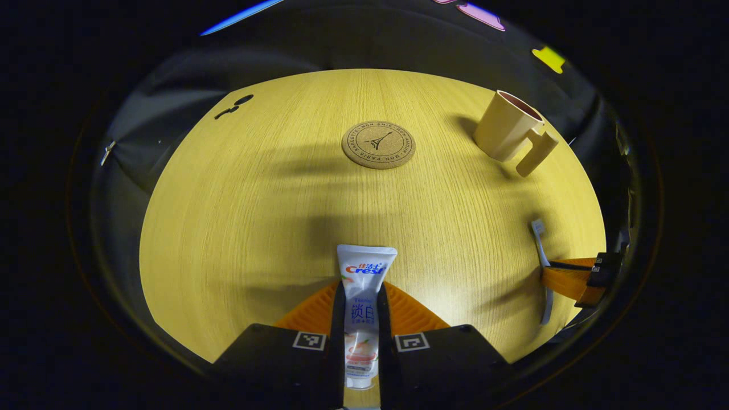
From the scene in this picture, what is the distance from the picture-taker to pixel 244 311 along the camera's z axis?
0.12 m

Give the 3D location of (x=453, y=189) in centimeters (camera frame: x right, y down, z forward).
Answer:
(9.7, -2.5, 18.1)

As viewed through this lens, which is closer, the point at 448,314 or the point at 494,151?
the point at 448,314

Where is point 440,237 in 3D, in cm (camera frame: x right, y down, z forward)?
(7.0, 3.0, 15.7)

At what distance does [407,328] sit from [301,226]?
128 mm

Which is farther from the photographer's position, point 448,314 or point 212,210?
point 212,210

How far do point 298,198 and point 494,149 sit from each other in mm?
263

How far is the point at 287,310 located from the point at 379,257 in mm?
95

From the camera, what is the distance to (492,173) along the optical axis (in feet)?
0.64

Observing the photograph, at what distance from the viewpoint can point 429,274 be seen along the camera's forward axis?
141 mm

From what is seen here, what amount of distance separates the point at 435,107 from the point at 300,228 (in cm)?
32.2

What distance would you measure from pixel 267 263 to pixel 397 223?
125 mm

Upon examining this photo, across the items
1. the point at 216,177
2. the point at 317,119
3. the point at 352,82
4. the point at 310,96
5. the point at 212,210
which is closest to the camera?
the point at 212,210

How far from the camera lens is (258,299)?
124 mm

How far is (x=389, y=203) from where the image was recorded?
0.562 ft

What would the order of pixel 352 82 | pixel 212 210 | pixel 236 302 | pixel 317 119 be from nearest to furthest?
pixel 236 302 → pixel 212 210 → pixel 317 119 → pixel 352 82

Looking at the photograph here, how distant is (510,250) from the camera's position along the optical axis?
14.7cm

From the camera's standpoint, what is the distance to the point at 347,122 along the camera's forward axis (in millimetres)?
231

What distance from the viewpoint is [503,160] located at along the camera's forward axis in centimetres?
20.4

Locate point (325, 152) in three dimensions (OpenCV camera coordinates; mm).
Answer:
(-45, -75, 200)

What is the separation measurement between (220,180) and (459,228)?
0.946 ft

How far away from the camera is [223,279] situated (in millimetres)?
127

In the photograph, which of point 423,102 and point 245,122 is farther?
point 423,102
